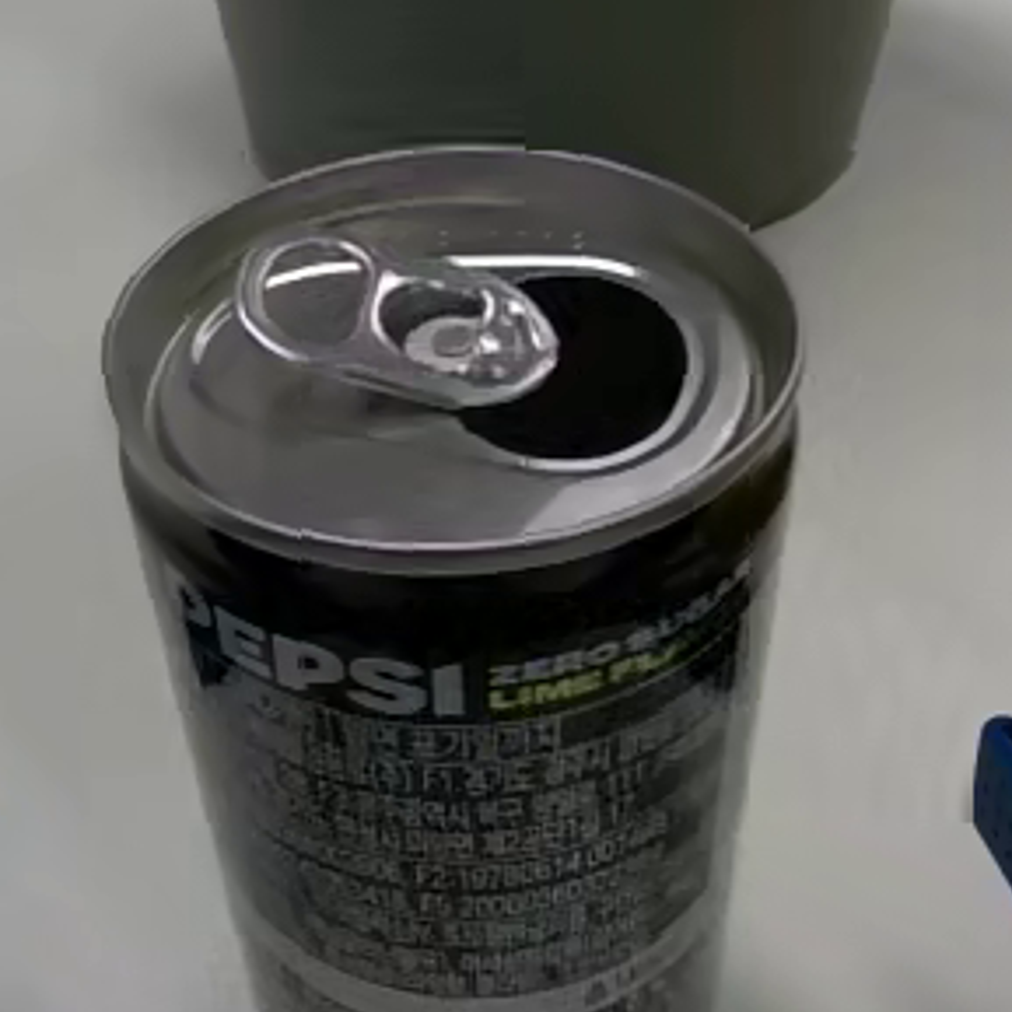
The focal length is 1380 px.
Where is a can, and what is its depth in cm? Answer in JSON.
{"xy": [460, 565], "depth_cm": 8.6}
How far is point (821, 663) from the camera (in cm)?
21.1
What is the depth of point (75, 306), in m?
0.301
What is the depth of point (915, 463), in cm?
24.6
